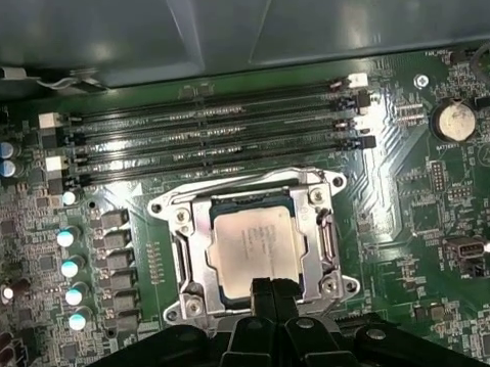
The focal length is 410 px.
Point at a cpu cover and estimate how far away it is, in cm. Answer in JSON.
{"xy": [323, 239], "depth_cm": 20.6}
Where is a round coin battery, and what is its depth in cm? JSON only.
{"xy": [451, 119], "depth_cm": 21.0}
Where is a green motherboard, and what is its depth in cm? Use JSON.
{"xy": [413, 198], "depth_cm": 21.5}
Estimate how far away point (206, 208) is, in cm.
20.2
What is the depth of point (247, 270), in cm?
20.1
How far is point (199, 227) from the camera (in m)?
0.201
